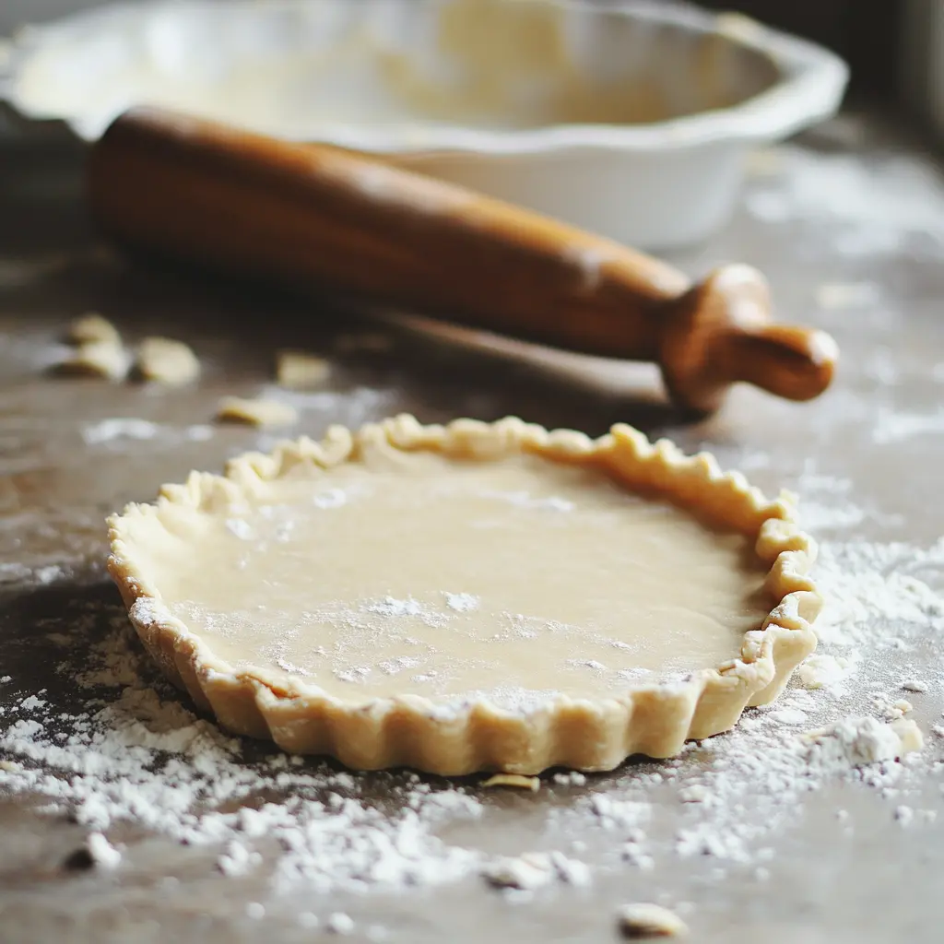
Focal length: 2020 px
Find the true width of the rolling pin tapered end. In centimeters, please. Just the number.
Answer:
4.9
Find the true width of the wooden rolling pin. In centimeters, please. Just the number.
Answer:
4.6
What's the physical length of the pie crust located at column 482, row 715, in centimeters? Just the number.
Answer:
18.0
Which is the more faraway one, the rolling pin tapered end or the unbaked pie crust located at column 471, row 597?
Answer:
rolling pin tapered end
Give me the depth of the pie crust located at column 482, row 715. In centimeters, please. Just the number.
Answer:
50.4
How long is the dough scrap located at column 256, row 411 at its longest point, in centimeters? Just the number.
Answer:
2.8
